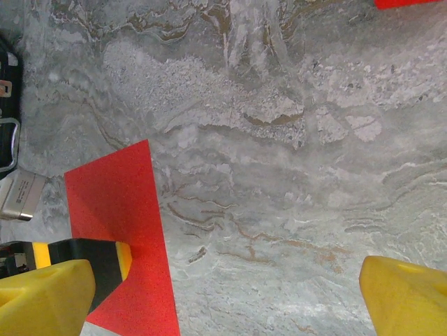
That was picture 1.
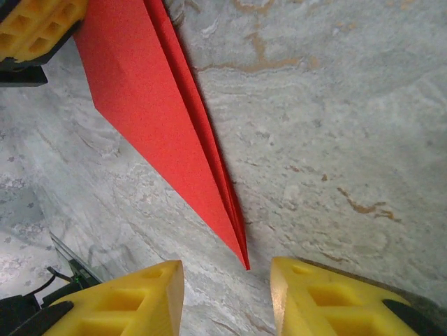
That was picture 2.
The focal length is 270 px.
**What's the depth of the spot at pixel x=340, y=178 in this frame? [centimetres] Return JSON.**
{"estimate_cm": 7.3}

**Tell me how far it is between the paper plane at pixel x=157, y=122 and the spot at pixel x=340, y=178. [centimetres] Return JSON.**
{"estimate_cm": 8.5}

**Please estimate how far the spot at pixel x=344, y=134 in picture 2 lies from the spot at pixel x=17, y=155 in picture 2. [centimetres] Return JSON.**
{"estimate_cm": 76.4}

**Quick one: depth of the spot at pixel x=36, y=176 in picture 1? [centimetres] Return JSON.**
{"estimate_cm": 24.6}

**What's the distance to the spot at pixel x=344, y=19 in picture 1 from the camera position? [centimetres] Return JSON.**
{"estimate_cm": 13.5}

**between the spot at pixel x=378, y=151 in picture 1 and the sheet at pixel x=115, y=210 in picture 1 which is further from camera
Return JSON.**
{"estimate": "sheet at pixel x=115, y=210 in picture 1"}

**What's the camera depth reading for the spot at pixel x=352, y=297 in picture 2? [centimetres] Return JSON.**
{"estimate_cm": 6.7}

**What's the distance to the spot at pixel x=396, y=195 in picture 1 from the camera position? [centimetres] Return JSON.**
{"estimate_cm": 12.6}

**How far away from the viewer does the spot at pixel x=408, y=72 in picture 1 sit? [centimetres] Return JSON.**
{"estimate_cm": 12.0}

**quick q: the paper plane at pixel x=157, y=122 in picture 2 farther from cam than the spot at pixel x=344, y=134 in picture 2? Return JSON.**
{"estimate": true}

